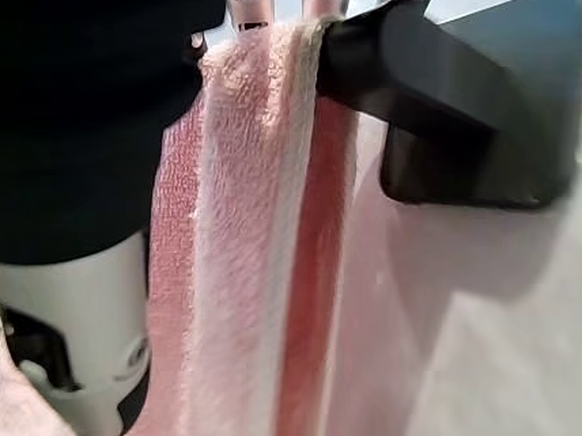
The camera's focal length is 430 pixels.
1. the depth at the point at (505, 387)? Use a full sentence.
The point at (505, 387) is at a depth of 16.7 cm.
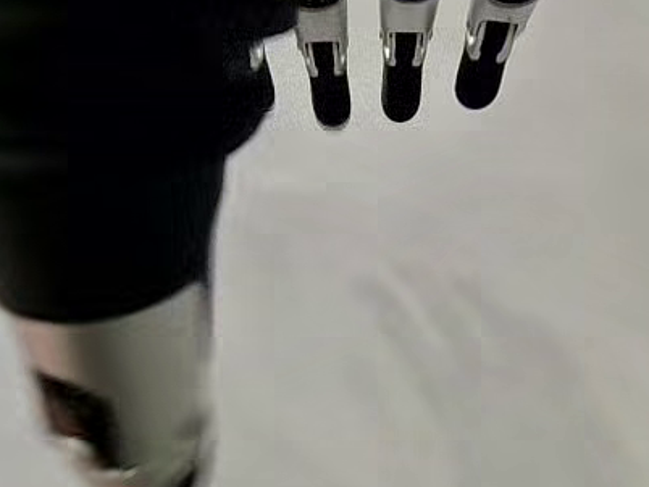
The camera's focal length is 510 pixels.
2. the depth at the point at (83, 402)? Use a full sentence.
The point at (83, 402) is at a depth of 7.7 cm.
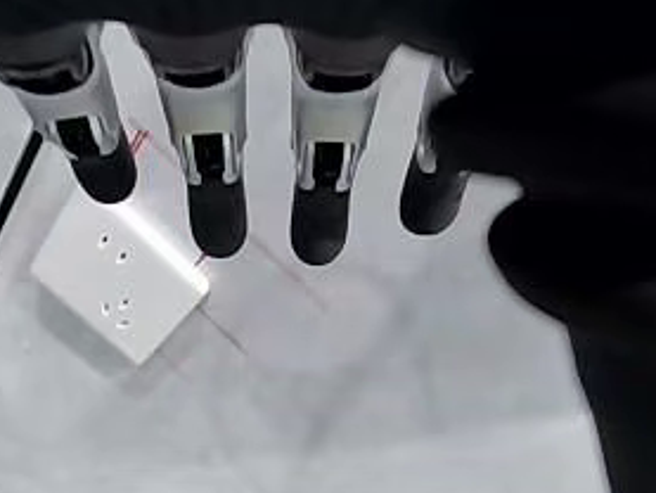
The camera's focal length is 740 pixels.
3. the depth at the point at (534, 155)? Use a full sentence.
The point at (534, 155) is at a depth of 6.4 cm.
